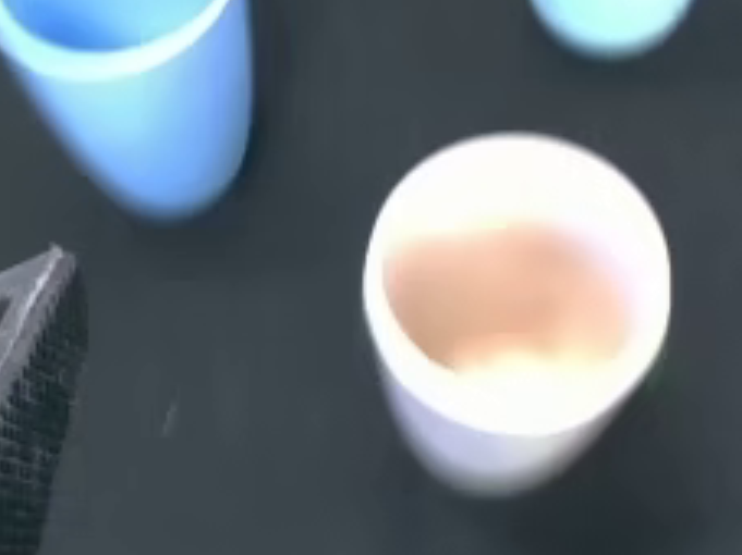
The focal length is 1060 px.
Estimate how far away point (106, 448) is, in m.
0.365
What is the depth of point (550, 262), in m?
0.319
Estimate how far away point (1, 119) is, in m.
0.428
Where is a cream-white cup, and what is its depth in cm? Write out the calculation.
Pixel: (491, 432)
Endpoints: (373, 345), (668, 271)
Size in pixels = sqrt((668 - 373)**2 + (345 - 271)**2) = 304 px
Actual size ~ 8.0 cm
Depth = focal length * actual size / size in pixels = 1060 * 8.0 / 304 = 27.9 cm
